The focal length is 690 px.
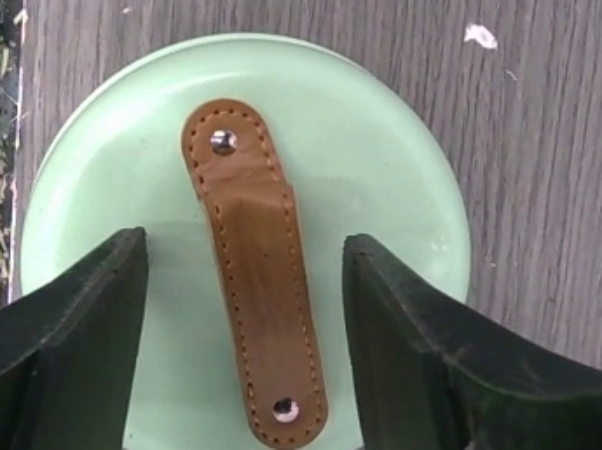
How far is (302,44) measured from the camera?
0.493 feet

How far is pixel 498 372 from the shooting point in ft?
0.25

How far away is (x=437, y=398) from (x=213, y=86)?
0.09 m

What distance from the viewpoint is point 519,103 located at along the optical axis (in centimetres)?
18.2

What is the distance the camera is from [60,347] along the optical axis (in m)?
0.08

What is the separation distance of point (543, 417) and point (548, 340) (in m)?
0.16

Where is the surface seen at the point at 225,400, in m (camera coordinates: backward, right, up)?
(-0.161, -0.018, -0.040)

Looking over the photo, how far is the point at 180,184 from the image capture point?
149 mm

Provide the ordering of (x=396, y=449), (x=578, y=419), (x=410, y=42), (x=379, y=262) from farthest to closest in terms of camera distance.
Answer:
1. (x=410, y=42)
2. (x=379, y=262)
3. (x=396, y=449)
4. (x=578, y=419)

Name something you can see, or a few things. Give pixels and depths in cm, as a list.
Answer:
- green lid [402,175]: 15.3 cm

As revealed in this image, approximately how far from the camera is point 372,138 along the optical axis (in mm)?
151

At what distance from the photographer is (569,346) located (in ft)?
0.66

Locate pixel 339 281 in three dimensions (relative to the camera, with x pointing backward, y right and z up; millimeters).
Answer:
(-158, 8, -13)

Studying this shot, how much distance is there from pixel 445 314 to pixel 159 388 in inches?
3.37

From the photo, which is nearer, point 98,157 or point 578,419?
point 578,419

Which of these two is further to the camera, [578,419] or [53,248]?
[53,248]

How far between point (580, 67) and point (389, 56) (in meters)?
0.05

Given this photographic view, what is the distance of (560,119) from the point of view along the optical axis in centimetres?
18.5
